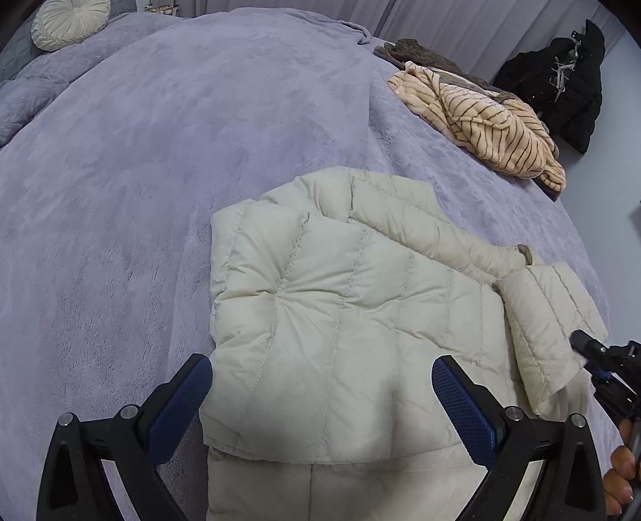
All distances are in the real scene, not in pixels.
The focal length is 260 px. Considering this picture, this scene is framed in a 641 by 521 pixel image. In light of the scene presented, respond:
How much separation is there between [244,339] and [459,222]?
0.271 metres

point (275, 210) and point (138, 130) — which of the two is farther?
point (138, 130)

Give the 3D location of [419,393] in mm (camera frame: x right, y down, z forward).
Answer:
(65, 86, 149)

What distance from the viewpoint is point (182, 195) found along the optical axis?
0.188 m

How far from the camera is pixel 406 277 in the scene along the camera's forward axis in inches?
7.35

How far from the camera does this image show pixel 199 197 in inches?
7.57

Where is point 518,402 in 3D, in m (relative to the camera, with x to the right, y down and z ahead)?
(0.184, 0.126, 0.165)

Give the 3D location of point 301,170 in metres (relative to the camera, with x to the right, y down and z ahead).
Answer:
(-0.018, -0.085, 0.240)

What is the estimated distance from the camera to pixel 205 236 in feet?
0.591

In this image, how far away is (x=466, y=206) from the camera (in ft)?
1.017

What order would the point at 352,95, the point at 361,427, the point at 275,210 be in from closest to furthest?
the point at 361,427, the point at 275,210, the point at 352,95

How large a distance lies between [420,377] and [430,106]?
19.96 inches

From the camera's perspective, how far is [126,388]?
11.3 centimetres

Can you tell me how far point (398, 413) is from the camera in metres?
0.137

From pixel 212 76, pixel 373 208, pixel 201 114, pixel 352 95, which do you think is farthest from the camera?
pixel 352 95

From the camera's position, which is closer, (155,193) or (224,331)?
(224,331)

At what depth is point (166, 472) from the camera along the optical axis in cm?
9.4

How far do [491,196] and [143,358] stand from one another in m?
0.482

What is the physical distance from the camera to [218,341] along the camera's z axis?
127mm

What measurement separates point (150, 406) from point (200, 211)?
155 millimetres

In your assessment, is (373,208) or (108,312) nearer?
(108,312)

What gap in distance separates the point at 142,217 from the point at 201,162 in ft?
0.242

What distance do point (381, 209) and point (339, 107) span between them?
20.5 cm
